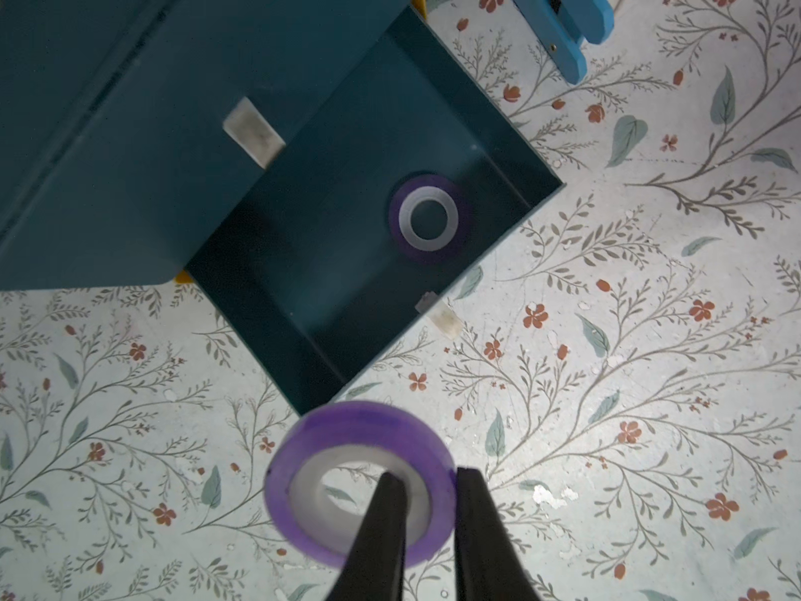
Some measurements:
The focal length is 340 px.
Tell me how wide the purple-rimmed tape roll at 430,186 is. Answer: 5.3 cm
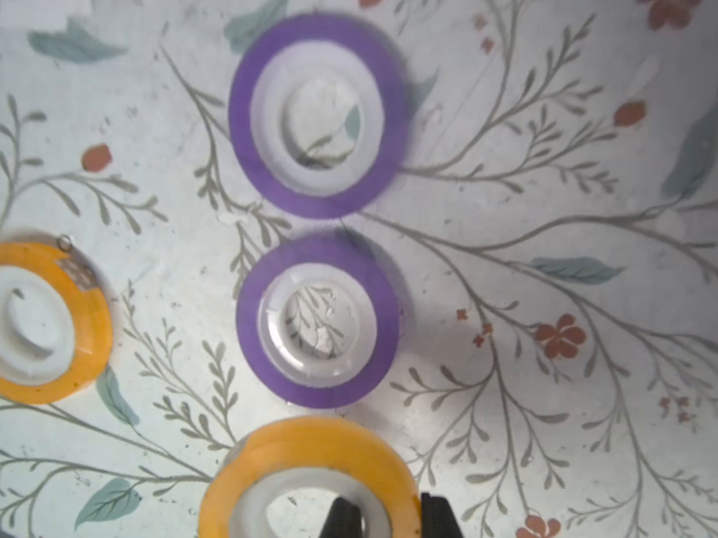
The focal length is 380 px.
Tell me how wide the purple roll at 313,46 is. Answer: 5.4 cm
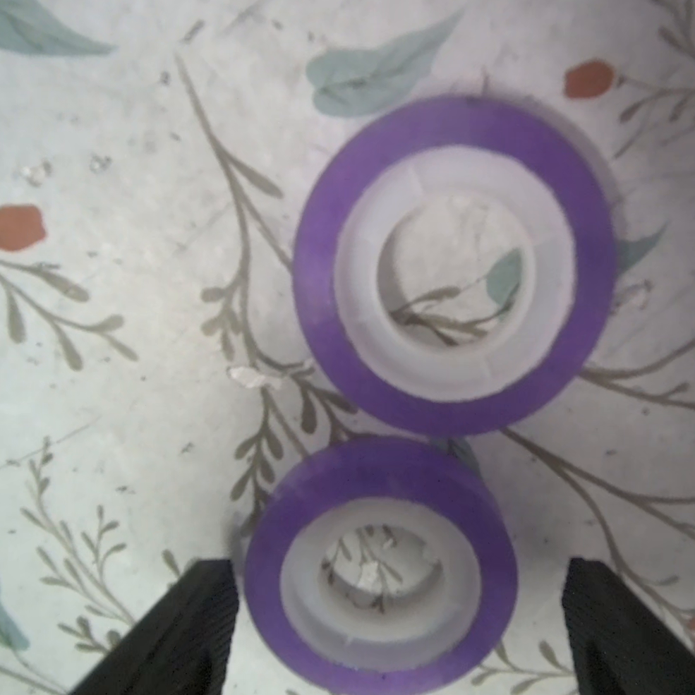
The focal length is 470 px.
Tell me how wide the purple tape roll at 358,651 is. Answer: 5.6 cm
